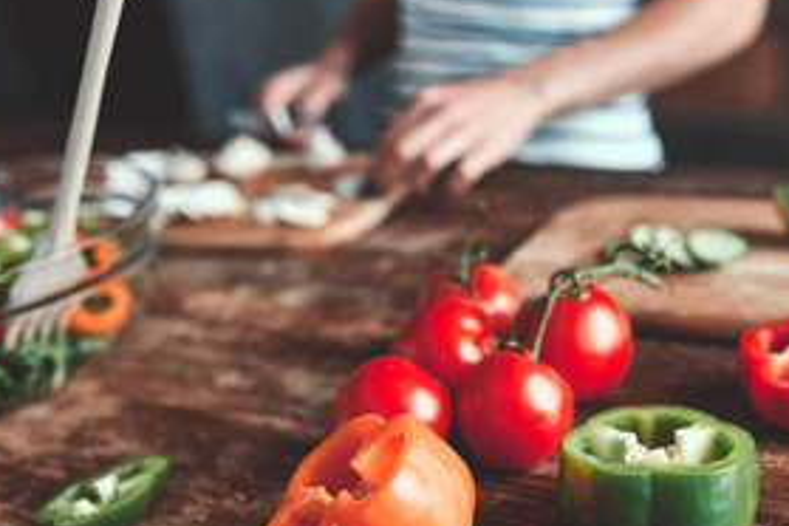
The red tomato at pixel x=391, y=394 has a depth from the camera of 70.5cm.
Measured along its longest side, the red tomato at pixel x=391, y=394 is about 5.4cm.
